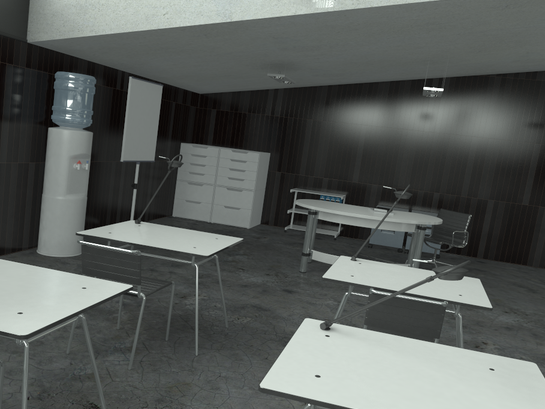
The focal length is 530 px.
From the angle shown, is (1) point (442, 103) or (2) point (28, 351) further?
(1) point (442, 103)

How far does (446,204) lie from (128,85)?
4.81m

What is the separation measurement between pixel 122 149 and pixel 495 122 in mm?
5188

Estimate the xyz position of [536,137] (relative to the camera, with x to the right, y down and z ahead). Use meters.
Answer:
(3.74, -0.95, 7.49)

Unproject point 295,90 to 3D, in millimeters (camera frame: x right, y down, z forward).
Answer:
(367, -1785, 8334)

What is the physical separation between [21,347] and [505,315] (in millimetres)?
4107

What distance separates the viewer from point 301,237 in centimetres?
791

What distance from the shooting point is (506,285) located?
6262 mm

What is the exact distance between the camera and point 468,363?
194 cm

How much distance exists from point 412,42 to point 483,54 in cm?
123

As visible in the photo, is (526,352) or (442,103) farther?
(442,103)

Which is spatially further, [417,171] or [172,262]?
[417,171]

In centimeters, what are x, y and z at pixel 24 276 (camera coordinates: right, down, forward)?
(-109, 31, 235)

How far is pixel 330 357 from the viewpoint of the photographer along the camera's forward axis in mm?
1853

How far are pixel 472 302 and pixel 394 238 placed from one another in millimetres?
4827

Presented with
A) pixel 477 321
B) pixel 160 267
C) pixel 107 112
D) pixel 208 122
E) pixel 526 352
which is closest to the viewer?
pixel 526 352

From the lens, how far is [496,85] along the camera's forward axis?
7.57 m

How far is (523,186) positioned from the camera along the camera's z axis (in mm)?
7587

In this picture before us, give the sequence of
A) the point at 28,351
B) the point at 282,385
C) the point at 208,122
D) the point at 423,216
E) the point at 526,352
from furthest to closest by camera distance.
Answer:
the point at 208,122, the point at 423,216, the point at 526,352, the point at 28,351, the point at 282,385

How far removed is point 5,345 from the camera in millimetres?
3145

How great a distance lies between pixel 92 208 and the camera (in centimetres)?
632

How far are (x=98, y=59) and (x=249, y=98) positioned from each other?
3198 mm

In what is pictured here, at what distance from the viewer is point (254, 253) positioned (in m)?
6.39
